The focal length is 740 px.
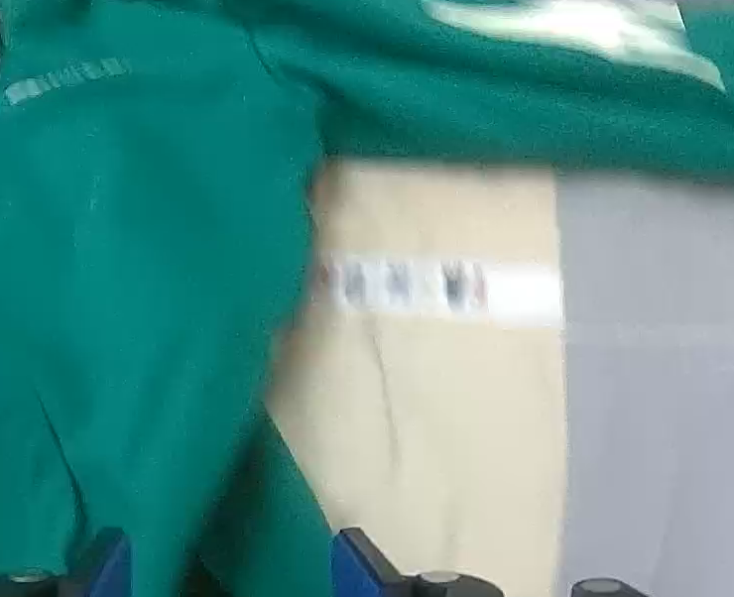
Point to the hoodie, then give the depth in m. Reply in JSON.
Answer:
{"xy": [60, 274], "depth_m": 0.330}

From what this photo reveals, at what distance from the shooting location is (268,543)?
0.844 ft

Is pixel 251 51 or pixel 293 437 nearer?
pixel 293 437

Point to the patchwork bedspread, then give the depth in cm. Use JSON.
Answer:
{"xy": [665, 393], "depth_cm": 28.5}

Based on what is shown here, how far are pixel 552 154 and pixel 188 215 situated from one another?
6.87 inches

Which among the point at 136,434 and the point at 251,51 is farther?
the point at 251,51

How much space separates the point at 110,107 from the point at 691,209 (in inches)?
11.96

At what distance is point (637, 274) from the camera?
31.5 cm

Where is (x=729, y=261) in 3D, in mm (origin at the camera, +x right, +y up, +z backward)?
(168, 21, -312)

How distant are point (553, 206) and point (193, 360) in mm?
181

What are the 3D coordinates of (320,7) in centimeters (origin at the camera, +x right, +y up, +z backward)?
(-2.0, 16.2, -38.8)

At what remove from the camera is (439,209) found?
34.8cm

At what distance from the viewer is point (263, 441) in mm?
279

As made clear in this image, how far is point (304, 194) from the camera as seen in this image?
13.06 inches

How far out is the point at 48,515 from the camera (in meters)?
0.280

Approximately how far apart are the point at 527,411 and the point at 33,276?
237mm

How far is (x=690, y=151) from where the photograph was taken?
0.335m

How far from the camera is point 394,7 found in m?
0.386
